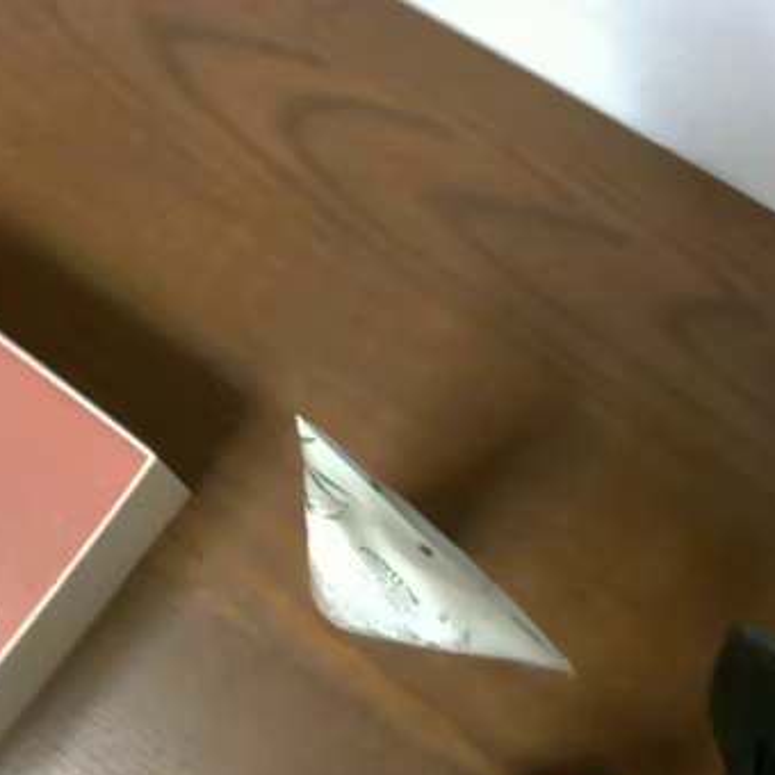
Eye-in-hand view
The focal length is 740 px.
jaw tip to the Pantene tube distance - 92mm
